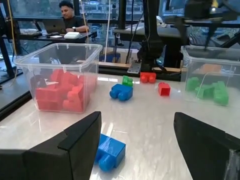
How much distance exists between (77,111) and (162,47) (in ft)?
1.375

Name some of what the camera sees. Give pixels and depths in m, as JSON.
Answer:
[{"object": "blue block", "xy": [109, 149], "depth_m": 0.305}]

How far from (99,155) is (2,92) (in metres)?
2.758

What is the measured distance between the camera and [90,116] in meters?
0.095

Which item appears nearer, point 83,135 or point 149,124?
point 83,135

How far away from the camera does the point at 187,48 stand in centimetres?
60.2

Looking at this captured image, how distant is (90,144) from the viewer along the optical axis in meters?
0.083

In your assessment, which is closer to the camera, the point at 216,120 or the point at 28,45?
the point at 216,120

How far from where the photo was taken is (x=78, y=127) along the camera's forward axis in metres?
0.079

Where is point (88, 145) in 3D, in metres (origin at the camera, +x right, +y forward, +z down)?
(-0.015, 0.079, 0.027)

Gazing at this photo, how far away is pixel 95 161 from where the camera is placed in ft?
1.014

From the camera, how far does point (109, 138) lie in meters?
0.329

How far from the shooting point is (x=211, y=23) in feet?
1.397

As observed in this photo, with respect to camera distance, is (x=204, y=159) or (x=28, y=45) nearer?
(x=204, y=159)

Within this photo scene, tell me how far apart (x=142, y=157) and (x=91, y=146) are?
278 millimetres

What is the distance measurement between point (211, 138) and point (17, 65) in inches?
17.06

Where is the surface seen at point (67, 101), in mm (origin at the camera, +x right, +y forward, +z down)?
(-146, 445, 33)

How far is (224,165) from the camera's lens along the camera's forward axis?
0.060 meters
